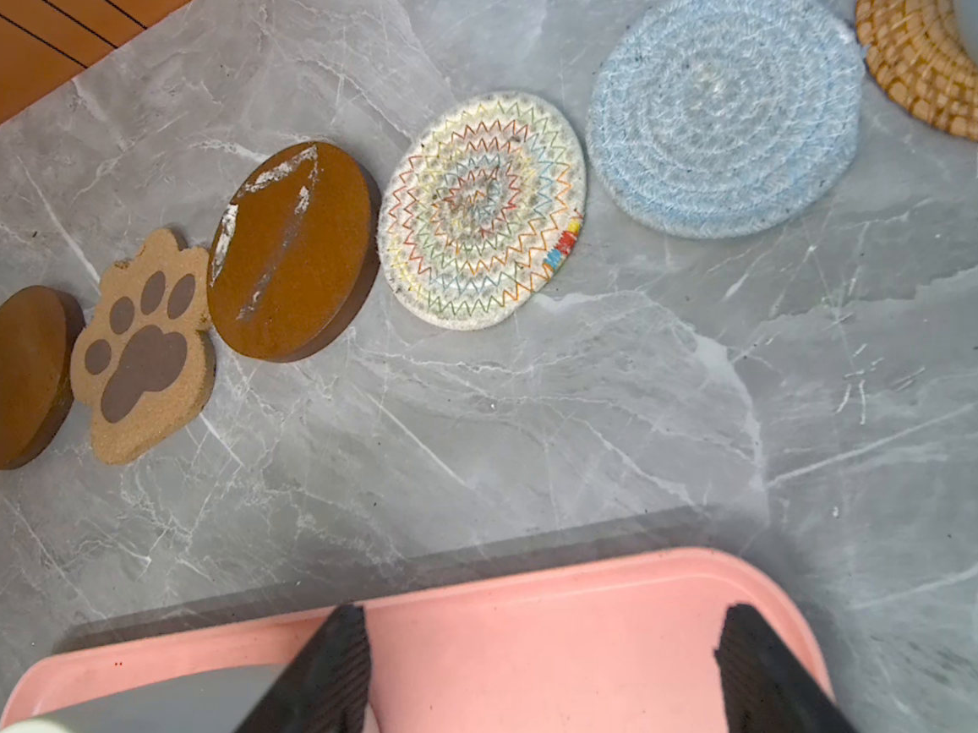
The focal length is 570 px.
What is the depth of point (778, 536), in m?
0.182
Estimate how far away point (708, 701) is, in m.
0.175
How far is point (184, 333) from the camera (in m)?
0.309
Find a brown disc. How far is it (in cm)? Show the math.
Position in the image: (16, 375)
Endpoints: (5, 468), (30, 286)
Apparent span = √((30 - 5)² + (468 - 286)²) = 184 px
Physical span ≈ 10.9 cm
Depth = focal length × physical span / apparent span = 570 × 10.9 / 184 = 33.8 cm
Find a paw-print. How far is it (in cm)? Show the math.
Position in the image: (140, 361)
Endpoints: (136, 255), (146, 449)
Apparent span = √((146 - 136)² + (449 - 255)²) = 194 px
Physical span ≈ 11.3 cm
Depth = focal length × physical span / apparent span = 570 × 11.3 / 194 = 33.2 cm
